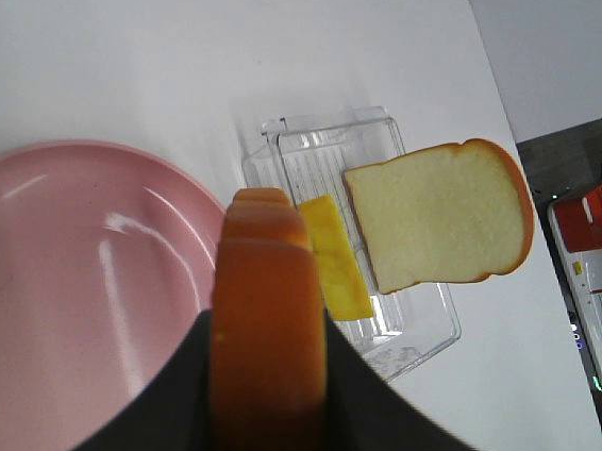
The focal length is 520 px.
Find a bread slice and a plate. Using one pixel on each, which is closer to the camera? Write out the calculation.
Bread slice: at (445, 214), depth ≈ 38.4 cm
Plate: at (68, 249), depth ≈ 29.9 cm
Comparison: 29.9 < 38.4
Closer to the camera: plate
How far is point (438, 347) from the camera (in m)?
0.403
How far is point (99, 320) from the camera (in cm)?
30.1
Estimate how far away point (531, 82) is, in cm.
60.9
